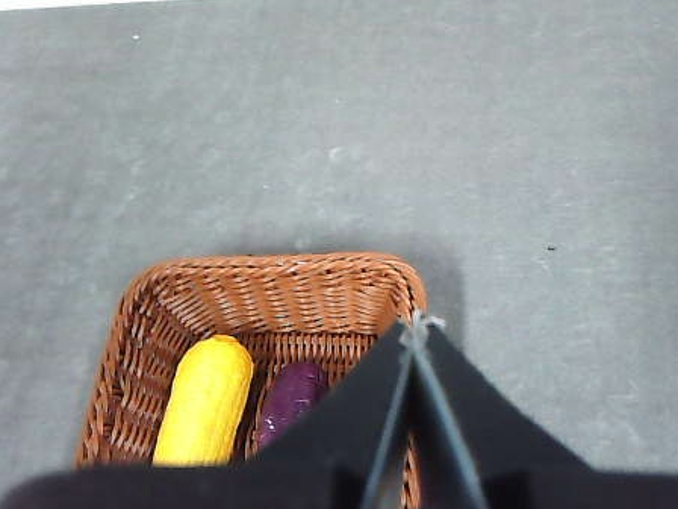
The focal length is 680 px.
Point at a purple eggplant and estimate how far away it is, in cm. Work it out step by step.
Position in the image: (291, 399)
Opposite edges: (261, 424), (319, 366)
Apparent span = √((319 − 261)² + (424 − 366)²) = 82 px
True span ≈ 4.6 cm
Depth = focal length × true span / apparent span = 680 × 4.6 / 82 = 38.1 cm
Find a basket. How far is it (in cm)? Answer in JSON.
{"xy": [271, 282], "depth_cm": 43.2}
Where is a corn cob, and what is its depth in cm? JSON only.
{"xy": [205, 399], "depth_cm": 39.9}
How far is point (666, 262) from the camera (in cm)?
47.9
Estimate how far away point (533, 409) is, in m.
0.43
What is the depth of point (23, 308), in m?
0.51
